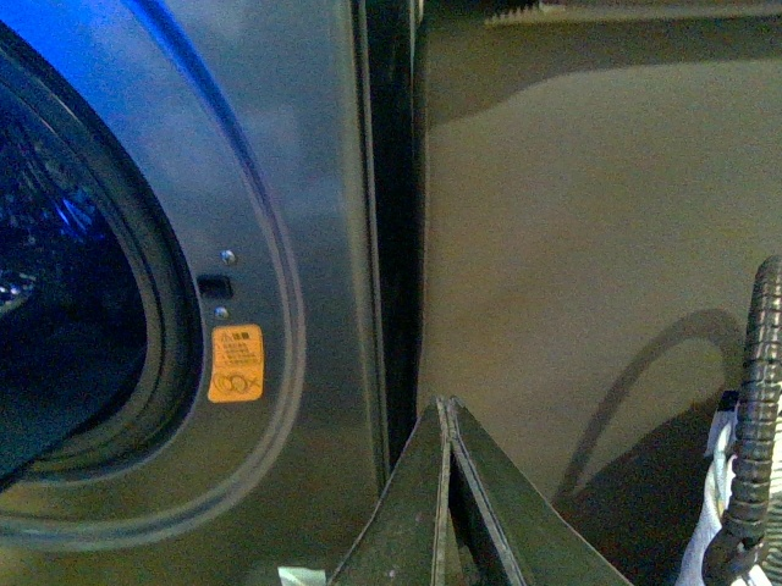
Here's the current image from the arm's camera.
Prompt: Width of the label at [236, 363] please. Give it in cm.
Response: approximately 3.5 cm

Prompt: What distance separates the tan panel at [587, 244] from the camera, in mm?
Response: approximately 263 mm

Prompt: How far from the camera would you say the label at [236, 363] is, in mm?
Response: approximately 305 mm

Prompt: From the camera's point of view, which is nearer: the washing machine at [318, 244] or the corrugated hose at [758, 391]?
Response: the corrugated hose

